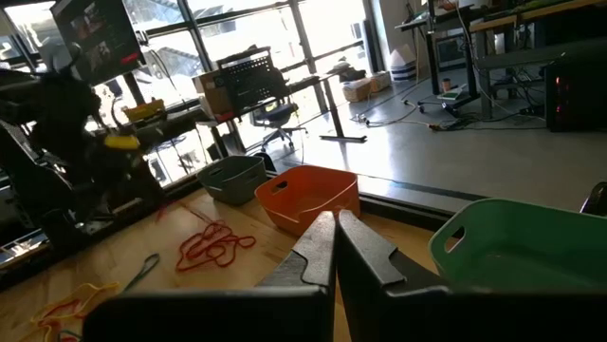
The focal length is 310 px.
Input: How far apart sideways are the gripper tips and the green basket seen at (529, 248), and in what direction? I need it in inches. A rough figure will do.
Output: Just about 7 in to the right.
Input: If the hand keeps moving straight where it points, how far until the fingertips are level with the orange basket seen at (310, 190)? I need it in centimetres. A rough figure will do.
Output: Approx. 38 cm.
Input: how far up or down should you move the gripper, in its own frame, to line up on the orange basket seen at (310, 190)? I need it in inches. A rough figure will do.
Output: For the arm to point straight at the orange basket seen at (310, 190), its up/down shift in the gripper frame is 6 in down.
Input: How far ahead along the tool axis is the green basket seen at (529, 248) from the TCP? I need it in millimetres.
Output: The green basket seen at (529, 248) is 136 mm ahead.
